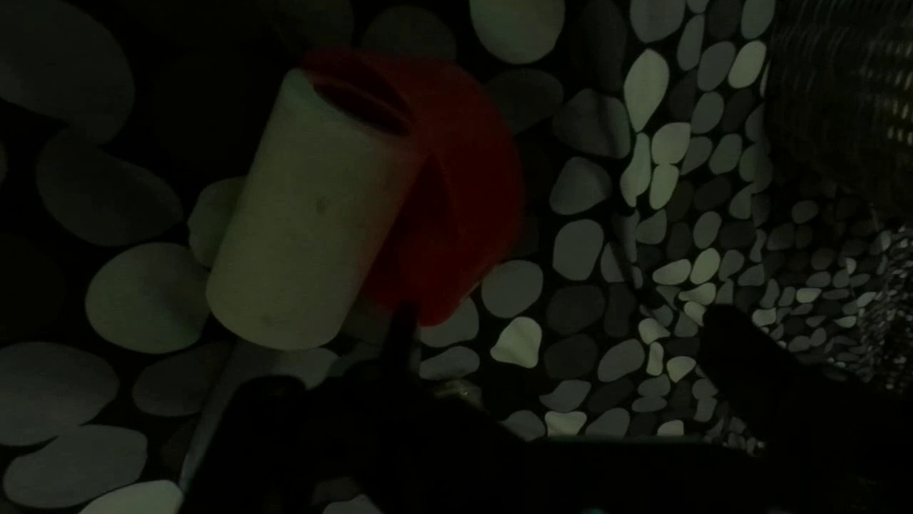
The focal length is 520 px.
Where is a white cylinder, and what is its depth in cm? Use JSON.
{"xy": [334, 168], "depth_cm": 18.2}
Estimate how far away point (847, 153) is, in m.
0.317
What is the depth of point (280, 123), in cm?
18.1
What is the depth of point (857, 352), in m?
0.566
